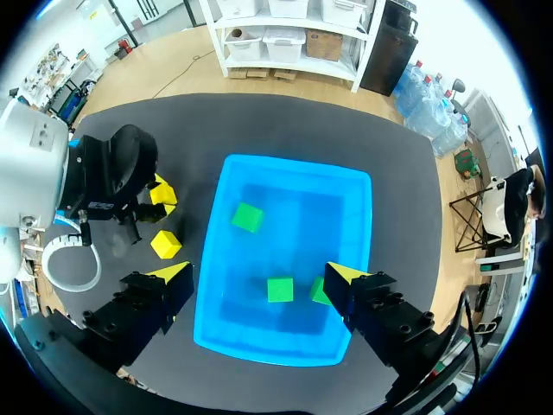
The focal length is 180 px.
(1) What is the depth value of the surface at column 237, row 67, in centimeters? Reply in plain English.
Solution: From the lens, the surface at column 237, row 67 is about 117.2 centimeters away.
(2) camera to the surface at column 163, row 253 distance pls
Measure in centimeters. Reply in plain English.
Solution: Along the camera's viewing axis, the surface at column 163, row 253 is 22.2 centimeters out.
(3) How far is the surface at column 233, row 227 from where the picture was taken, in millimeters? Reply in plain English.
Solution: The z-distance from the camera to the surface at column 233, row 227 is 247 millimeters.
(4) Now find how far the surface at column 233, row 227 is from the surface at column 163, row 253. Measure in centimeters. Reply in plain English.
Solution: The real-world distance between the surface at column 163, row 253 and the surface at column 233, row 227 is approximately 10.9 centimeters.
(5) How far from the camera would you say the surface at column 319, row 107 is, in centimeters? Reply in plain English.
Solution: The z-distance from the camera to the surface at column 319, row 107 is 29.3 centimeters.
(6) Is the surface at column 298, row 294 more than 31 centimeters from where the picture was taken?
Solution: nope
